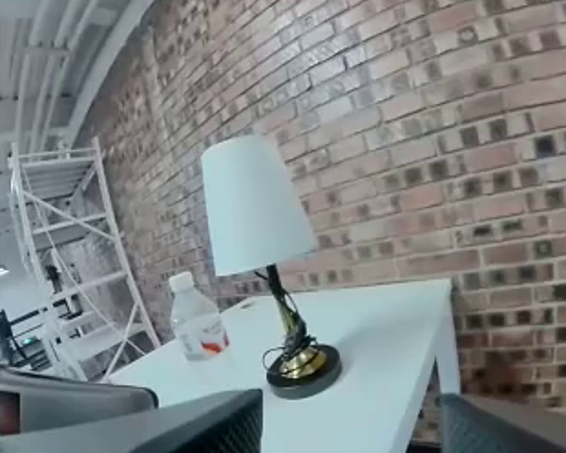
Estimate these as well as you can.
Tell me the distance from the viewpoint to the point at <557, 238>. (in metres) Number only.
0.436
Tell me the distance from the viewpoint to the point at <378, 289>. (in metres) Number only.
0.727
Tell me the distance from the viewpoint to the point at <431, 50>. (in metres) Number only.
0.560
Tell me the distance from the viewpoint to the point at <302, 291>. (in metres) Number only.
0.963
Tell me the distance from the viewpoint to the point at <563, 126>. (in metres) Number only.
0.398
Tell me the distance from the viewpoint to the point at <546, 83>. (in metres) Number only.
0.404
